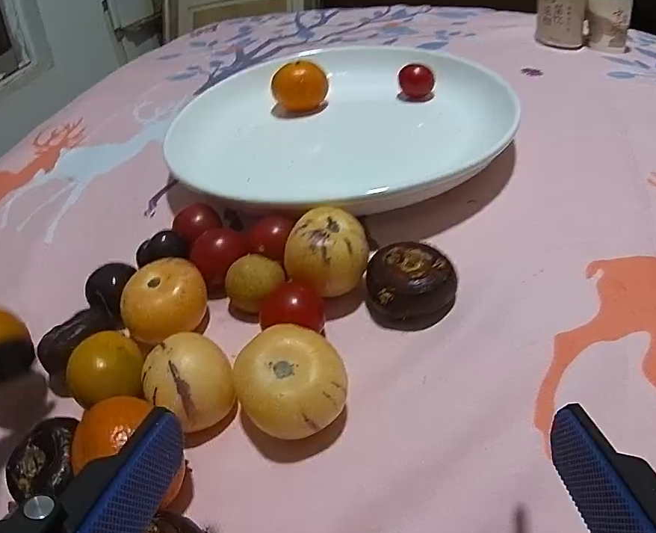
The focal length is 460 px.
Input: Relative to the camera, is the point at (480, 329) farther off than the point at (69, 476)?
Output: Yes
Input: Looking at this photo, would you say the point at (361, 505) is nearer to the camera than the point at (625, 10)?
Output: Yes
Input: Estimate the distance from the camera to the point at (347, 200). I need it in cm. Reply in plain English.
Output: The estimated depth of the point at (347, 200) from the camera is 22.4 centimetres.
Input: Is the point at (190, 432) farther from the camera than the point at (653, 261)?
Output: No
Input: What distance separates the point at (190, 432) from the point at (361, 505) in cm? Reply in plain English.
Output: Measured point to point, the point at (190, 432) and the point at (361, 505) are 7.1 centimetres apart.
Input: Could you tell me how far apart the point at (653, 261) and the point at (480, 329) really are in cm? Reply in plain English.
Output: The distance of the point at (653, 261) from the point at (480, 329) is about 11.5 centimetres.
